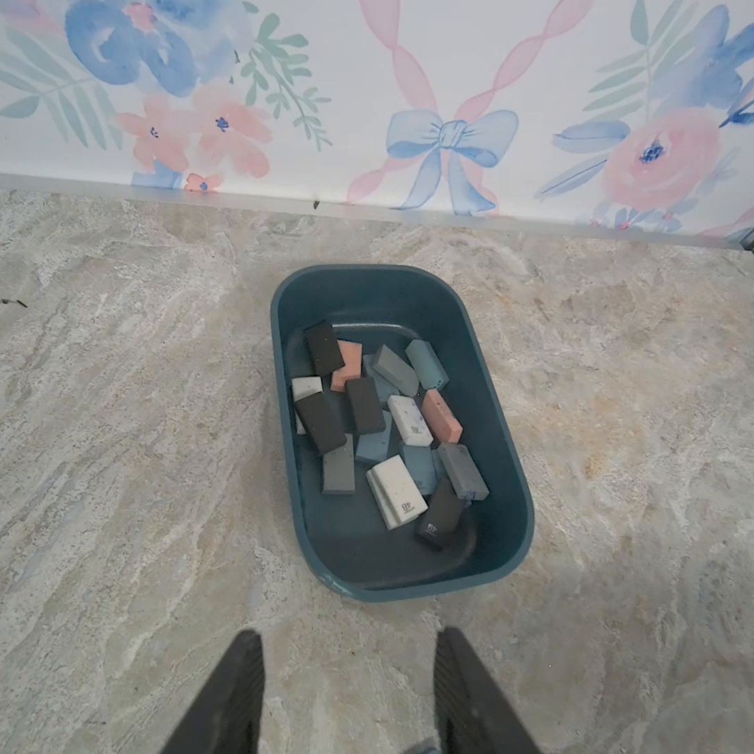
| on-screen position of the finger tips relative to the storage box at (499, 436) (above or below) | below |
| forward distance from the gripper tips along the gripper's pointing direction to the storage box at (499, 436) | 231 millimeters |
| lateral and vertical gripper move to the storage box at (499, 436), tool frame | right by 110 millimeters and down by 105 millimeters |
